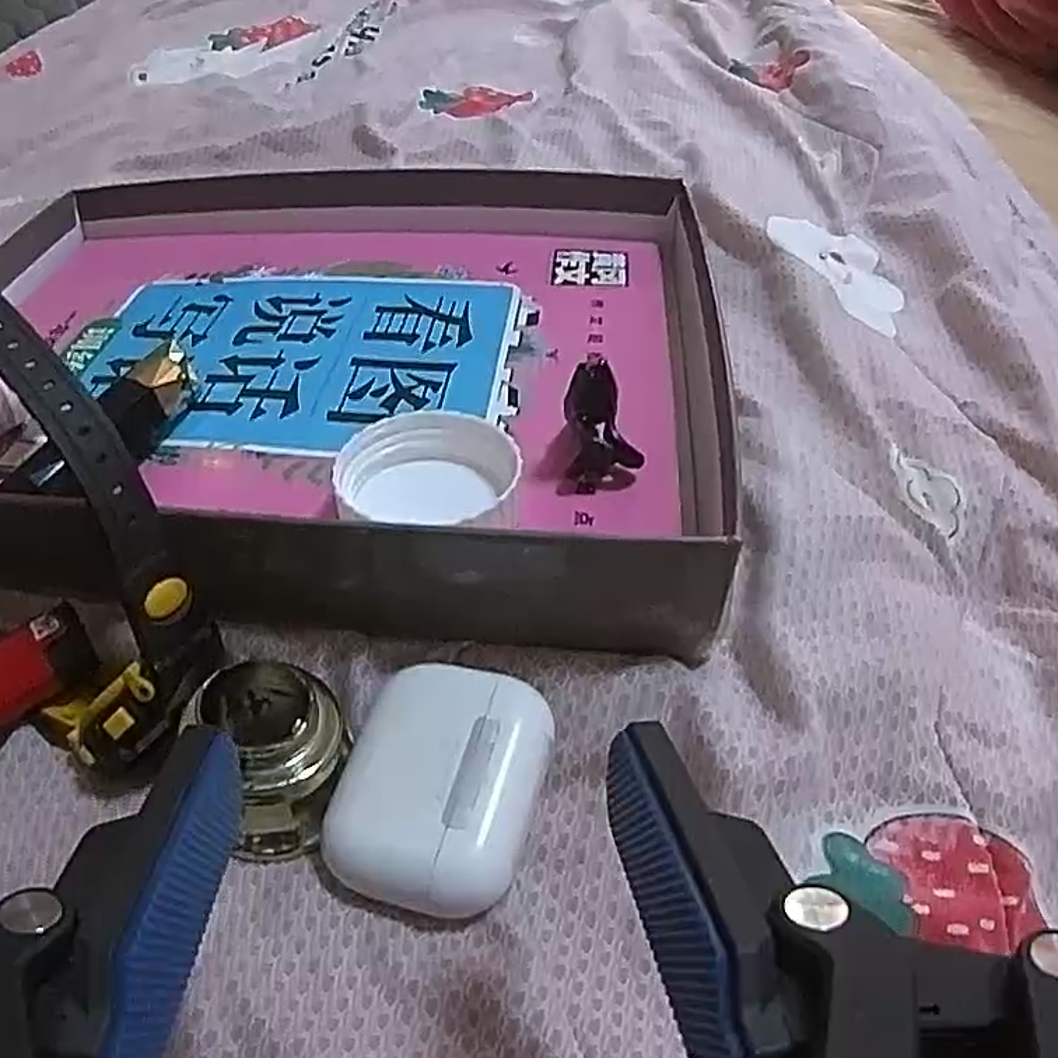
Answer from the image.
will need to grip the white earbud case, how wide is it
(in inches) 1.7 in
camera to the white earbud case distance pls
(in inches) 7.0 in
